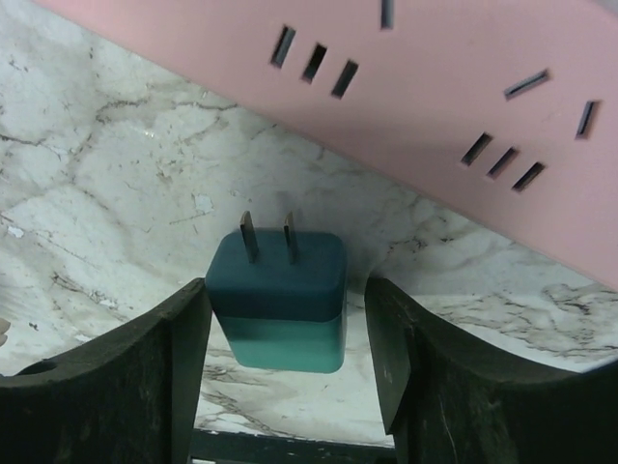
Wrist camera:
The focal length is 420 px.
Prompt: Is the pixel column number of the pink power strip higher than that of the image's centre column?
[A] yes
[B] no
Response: [A]

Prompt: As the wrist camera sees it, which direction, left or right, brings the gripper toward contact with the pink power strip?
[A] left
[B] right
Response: [B]

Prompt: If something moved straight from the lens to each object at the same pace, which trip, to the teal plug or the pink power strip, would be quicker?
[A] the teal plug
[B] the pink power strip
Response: [B]

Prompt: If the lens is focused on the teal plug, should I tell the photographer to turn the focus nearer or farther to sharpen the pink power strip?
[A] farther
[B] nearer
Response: [B]

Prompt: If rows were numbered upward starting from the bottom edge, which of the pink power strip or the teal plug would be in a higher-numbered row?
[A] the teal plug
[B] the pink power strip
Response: [B]

